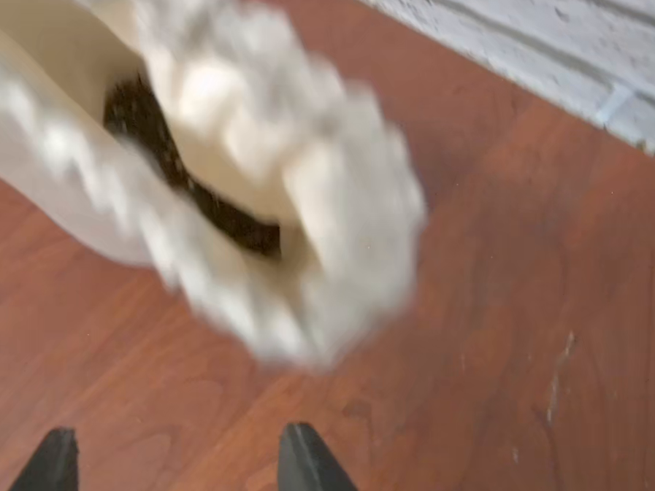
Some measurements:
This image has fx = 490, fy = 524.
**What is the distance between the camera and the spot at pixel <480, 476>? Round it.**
approximately 29 centimeters

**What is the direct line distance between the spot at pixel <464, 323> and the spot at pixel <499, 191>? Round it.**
approximately 10 centimeters

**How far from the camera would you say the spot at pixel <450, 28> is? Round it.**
approximately 47 centimeters

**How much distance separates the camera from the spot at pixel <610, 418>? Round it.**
approximately 32 centimeters

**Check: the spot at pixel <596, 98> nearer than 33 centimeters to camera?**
nope

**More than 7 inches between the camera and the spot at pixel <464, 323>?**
yep

